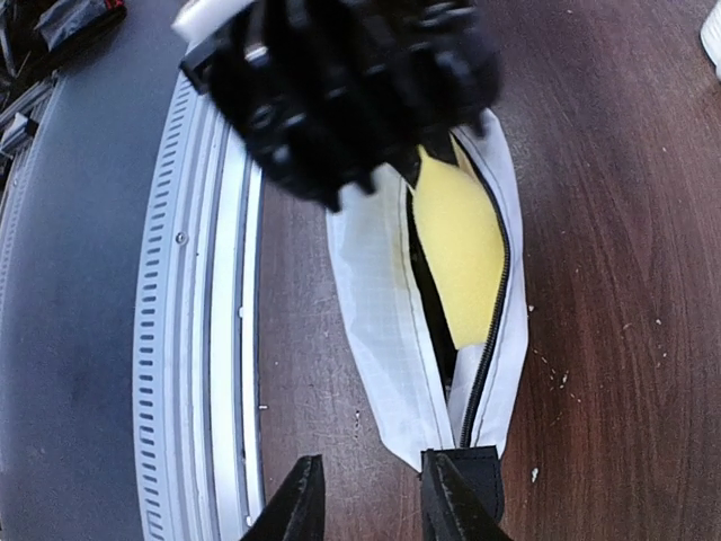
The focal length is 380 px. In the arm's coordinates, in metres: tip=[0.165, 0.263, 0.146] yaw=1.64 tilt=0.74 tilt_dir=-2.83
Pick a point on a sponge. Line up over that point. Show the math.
Sponge: at (454, 213)
Where the gripper would land: (400, 443)
Gap right in the picture ≈ 0.026 m
Gap up in the picture ≈ 0.082 m
Picture right, in the arm's axes = (cos(yaw), sin(yaw)) = (cos(1.64), sin(1.64)) = (-0.069, 0.998)
Picture up, in the arm's axes = (-sin(yaw), cos(yaw)) = (-0.998, -0.069)
Move = gap right * picture right + gap up * picture up = 0.026 * (-0.069, 0.998) + 0.082 * (-0.998, -0.069) = (-0.084, 0.020) m
New position = tip + move = (0.165, 0.263) + (-0.084, 0.020) = (0.081, 0.283) m
Distance to move = sqrt((-0.084)^2 + 0.020^2) = 0.086 m
Lined up before the move (within 0.02 m)? 0.086 >= 0.02, so no
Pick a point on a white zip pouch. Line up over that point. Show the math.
White zip pouch: at (426, 408)
Where the gripper would land: (400, 443)
Gap right in the picture ≈ 0.010 m
Gap up in the picture ≈ 0.014 m
Picture right, in the arm's axes = (cos(yaw), sin(yaw)) = (cos(1.64), sin(1.64)) = (-0.069, 0.998)
Picture up, in the arm's axes = (-sin(yaw), cos(yaw)) = (-0.998, -0.069)
Move = gap right * picture right + gap up * picture up = 0.010 * (-0.069, 0.998) + 0.014 * (-0.998, -0.069) = (-0.015, 0.009) m
New position = tip + move = (0.165, 0.263) + (-0.015, 0.009) = (0.150, 0.272) m
Distance to move = sqrt((-0.015)^2 + 0.009^2) = 0.017 m
Lined up before the move (within 0.02 m)? 0.017 < 0.02, so yes
